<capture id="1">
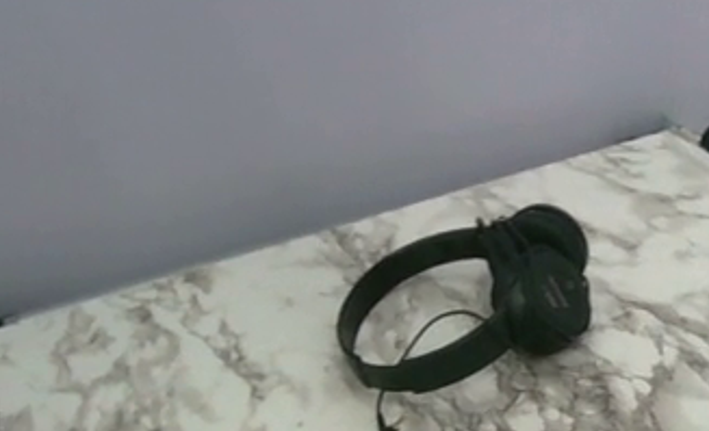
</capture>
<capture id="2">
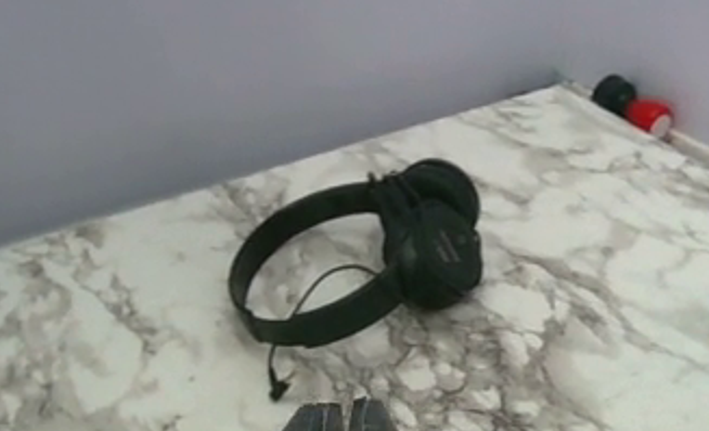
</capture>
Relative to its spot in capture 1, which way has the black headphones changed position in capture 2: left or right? left
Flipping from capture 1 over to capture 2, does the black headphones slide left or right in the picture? left
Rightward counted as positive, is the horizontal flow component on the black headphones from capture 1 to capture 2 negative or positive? negative
